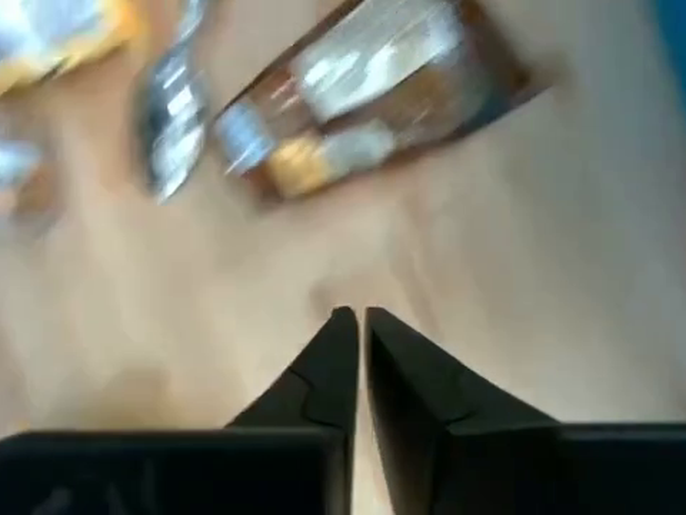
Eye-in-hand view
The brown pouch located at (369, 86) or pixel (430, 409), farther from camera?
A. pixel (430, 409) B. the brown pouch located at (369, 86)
B. the brown pouch located at (369, 86)
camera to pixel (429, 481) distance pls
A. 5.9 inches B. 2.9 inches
B. 2.9 inches
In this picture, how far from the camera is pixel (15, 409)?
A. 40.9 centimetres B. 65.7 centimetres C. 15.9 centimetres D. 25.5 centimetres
D. 25.5 centimetres
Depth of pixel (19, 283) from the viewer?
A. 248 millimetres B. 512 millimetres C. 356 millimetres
A. 248 millimetres
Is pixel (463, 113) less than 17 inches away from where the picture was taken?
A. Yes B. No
A. Yes
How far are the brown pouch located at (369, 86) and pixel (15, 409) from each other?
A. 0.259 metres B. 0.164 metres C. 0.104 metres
A. 0.259 metres
